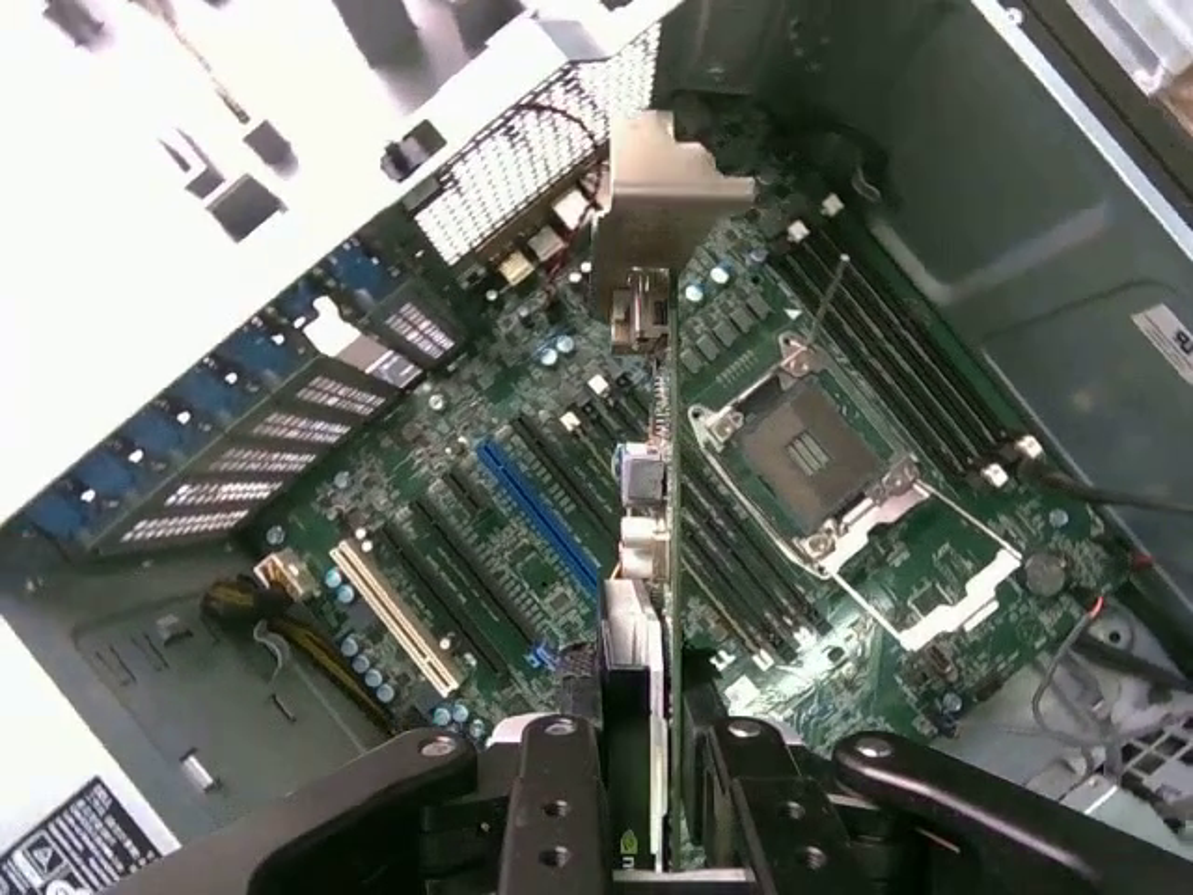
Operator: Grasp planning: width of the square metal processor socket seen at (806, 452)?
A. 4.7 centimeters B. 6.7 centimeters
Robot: A
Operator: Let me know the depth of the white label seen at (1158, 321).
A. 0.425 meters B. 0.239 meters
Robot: B
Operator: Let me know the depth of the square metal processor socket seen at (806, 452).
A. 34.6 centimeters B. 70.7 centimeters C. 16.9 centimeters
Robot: A
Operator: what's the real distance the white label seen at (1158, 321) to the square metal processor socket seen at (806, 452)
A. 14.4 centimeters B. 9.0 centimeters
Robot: A
